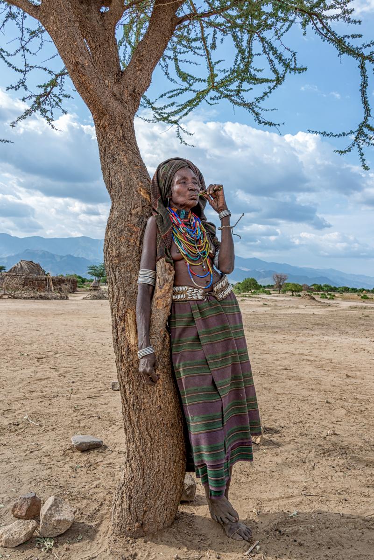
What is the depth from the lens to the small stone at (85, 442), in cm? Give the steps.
Edge pixels: (71, 443), (103, 443)
Physical size across the line of sight ~ 31.4 cm
Size in the image = 103 - 71 = 32 px
Focal length ~ 390 px
Distance from the camera = focal length * physical size / size in the image = 390 * 31.4 / 32 = 382.7 cm
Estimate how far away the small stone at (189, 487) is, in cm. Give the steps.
Edge pixels: (188, 473), (182, 503)
Physical size across the line of sight ~ 24.2 cm
Size in the image = sqrt((188 - 182)**2 + (503 - 473)**2) = 31 px
Distance from the camera = focal length * physical size / size in the image = 390 * 24.2 / 31 = 304.5 cm
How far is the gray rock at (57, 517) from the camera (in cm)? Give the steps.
Edge pixels: (53, 496), (53, 537)
Physical size across the line of sight ~ 27.8 cm
Size in the image = 537 - 496 = 41 px
Distance from the camera = focal length * physical size / size in the image = 390 * 27.8 / 41 = 264.4 cm
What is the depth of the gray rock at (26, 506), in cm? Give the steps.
Edge pixels: (11, 506), (41, 506)
Physical size across the line of sight ~ 20.8 cm
Size in the image = 41 - 11 = 30 px
Distance from the camera = focal length * physical size / size in the image = 390 * 20.8 / 30 = 270.4 cm
